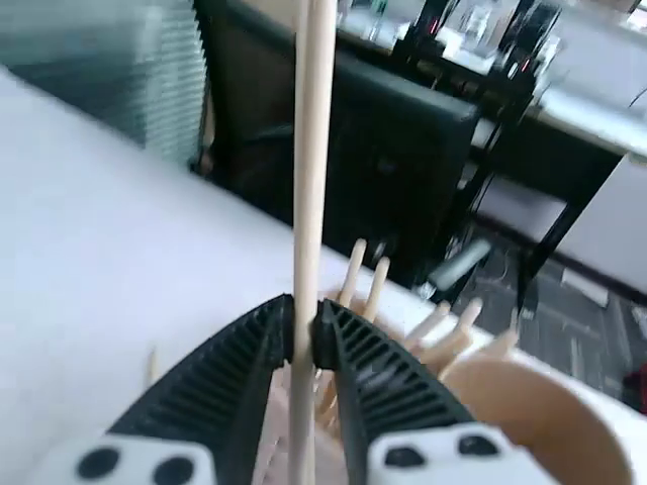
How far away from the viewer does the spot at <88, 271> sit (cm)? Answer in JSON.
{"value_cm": 43.2}
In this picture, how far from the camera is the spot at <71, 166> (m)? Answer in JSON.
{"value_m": 0.553}
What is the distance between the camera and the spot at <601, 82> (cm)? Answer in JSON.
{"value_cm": 166.9}
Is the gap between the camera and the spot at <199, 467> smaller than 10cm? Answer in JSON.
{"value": true}
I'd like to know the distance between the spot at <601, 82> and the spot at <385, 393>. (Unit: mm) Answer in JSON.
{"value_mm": 1964}
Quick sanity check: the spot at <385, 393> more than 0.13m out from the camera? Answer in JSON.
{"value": false}
